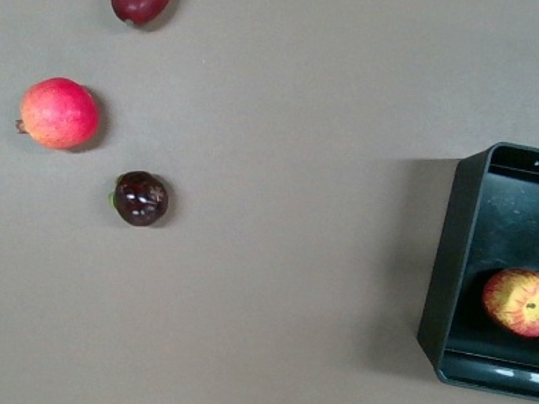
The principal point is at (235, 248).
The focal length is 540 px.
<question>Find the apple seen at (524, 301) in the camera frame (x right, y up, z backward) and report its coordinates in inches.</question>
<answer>(11.8, -2.2, -21.7)</answer>
